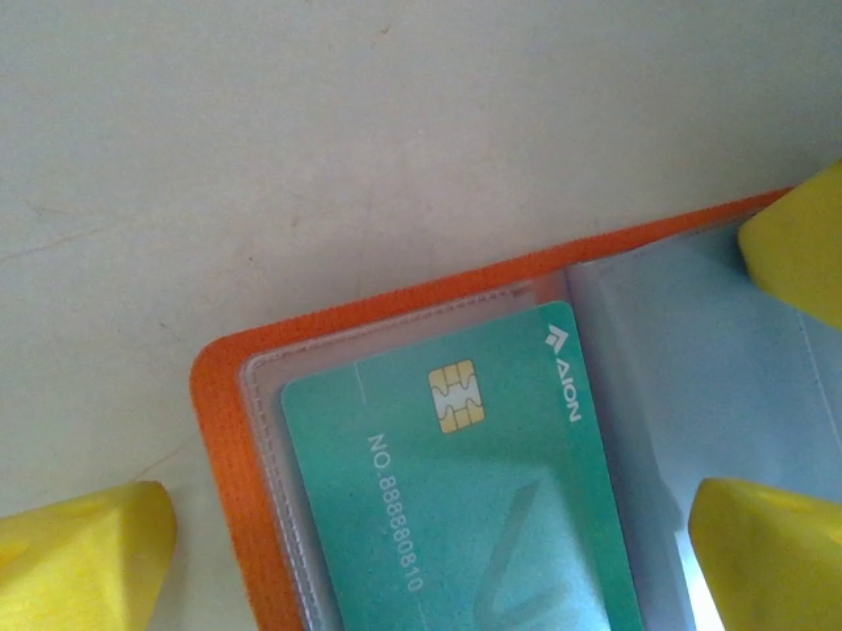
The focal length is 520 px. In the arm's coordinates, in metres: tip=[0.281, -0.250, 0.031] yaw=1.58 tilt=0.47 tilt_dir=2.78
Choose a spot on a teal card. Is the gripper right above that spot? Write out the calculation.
Teal card: pixel (461, 514)
Going straight down, the gripper lands at: (430, 507)
Gap right in the picture ≈ 0.004 m
Gap up in the picture ≈ 0.001 m
Picture right, in the arm's axes = (cos(yaw), sin(yaw)) = (cos(1.58), sin(1.58)) = (-0.009, 1.000)
Picture up, in the arm's axes = (-sin(yaw), cos(yaw)) = (-1.000, -0.009)
Move = gap right * picture right + gap up * picture up = 0.004 * (-0.009, 1.000) + 0.001 * (-1.000, -0.009) = (-0.001, 0.004) m
Target = tip + move = (0.281, -0.250) + (-0.001, 0.004) = (0.280, -0.246) m
Distance to move = sqrt((-0.001)^2 + 0.004^2) = 0.004 m
Lined up (within 0.02 m)? 0.004 < 0.02, so yes
